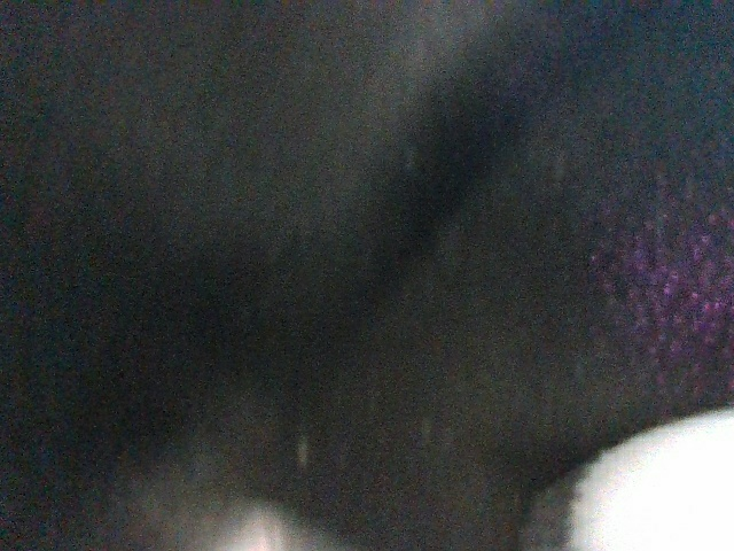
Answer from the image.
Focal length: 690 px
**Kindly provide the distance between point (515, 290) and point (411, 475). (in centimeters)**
2

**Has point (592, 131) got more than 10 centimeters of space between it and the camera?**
No

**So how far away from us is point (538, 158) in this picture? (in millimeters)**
59

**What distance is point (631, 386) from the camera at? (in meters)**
0.06

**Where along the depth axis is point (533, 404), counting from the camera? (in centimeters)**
6

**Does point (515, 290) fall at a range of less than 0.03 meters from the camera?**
No

